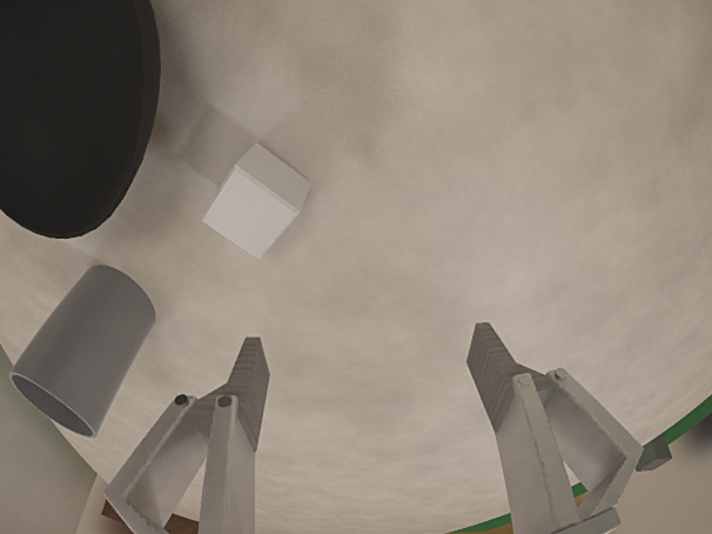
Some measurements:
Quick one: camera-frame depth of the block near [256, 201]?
The camera is 5.8 in from the block near [256, 201].
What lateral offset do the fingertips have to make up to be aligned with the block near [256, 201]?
Should be 1.9 in to the left.
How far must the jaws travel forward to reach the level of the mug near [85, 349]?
1.4 in forward.
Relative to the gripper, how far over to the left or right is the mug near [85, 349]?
About 7.1 in to the left, I think.
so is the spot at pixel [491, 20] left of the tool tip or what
no
